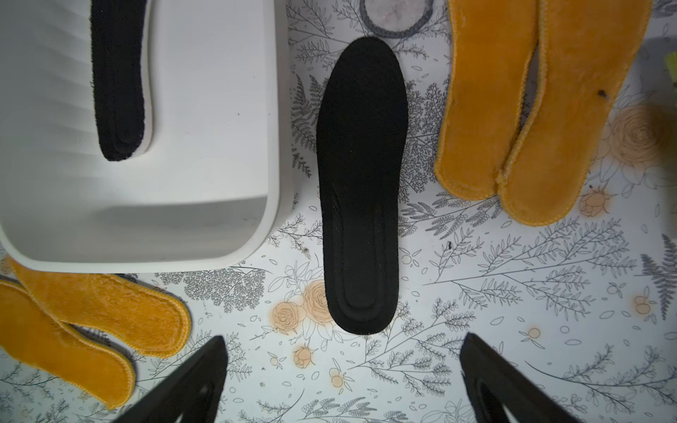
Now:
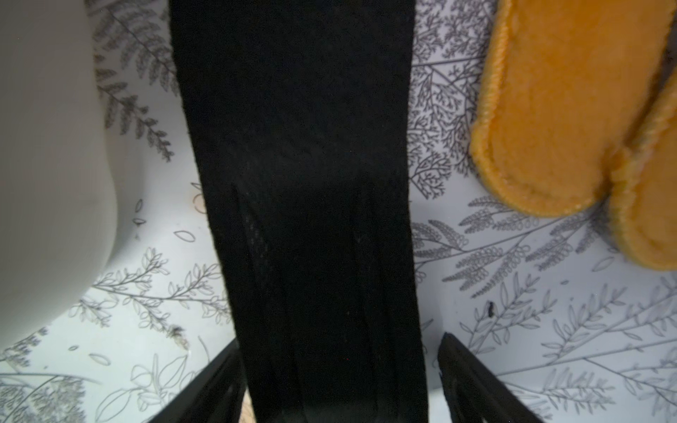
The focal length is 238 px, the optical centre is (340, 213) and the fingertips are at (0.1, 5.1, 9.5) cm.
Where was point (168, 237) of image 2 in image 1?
[306, 208]
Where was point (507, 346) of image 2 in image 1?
[459, 265]
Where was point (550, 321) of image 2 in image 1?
[481, 252]
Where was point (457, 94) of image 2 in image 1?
[428, 148]
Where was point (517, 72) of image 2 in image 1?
[450, 140]
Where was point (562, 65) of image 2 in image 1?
[468, 137]
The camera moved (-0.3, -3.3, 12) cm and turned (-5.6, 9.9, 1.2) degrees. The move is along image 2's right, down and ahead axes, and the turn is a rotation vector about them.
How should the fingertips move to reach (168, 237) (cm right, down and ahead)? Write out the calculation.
In image 1: (306, 208)
Lens distortion: small
Corrected for the turn = (306, 208) rotated by (5.6, -9.9, -1.2) degrees = (262, 185)
Parallax in x = 262 − 168 = 94 px
Pixels from centre = 262 − 340 = -78 px
Depth = (focal length × move right − pixels from centre × move ahead) / parallax = (238 × (-0.3) − (-78) × 12) / 94 = (-71.4 − (-936)) / 94 = 864.6 / 94 = 9.2 cm
Right of the camera = (x − centre x) × depth / focal length = (168 − 340) × 9.2 / 238 = -6.6 cm
Down from the camera = (y − centre y) × depth / focal length = (237 − 213) × 9.2 / 238 = 0.9 cm
From the fingertips = (right, down, depth) − fingertips = (-6.6, 0.9, 9.2) − (0.1, 5.1, 9.5) = (-6.7, -4.2, -0.3) cm
Is that point where the fingertips would close? no
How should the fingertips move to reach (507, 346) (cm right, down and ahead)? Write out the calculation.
In image 1: (459, 265)
Lens distortion: small
Corrected for the turn = (459, 265) rotated by (5.6, -9.9, -1.2) degrees = (411, 237)
Parallax in y = 237 − 346 = -109 px
Pixels from centre = 237 − 213 = 24 px
Depth = (focal length × move down − pixels from centre × move ahead) / parallax = (238 × (-3.3) − 24 × 12) / (-109) = (-785.4 − 288) / (-109) = -1073.4 / (-109) = 9.8 cm
Right of the camera ≈ 6.9 cm
Down from the camera ≈ 5.1 cm
From the fingertips = (right, down, depth) − fingertips = (6.9, 5.1, 9.8) − (0.1, 5.1, 9.5) = (6.8, 0.0, 0.3) cm
Is that point where the fingertips would close? no
